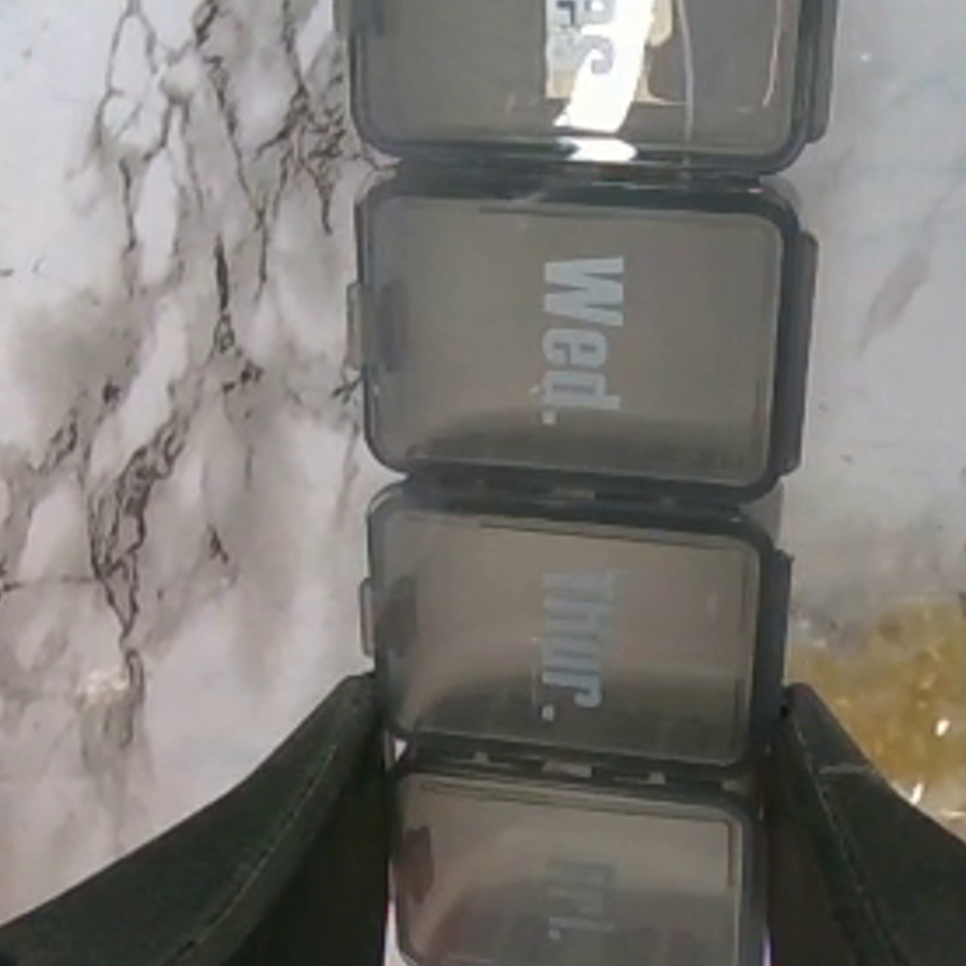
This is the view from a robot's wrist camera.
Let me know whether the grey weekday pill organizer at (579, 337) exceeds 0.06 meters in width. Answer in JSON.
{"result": false}

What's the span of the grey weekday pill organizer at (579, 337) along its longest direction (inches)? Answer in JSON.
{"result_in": 1.6}

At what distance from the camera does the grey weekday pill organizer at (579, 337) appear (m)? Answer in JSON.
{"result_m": 0.122}

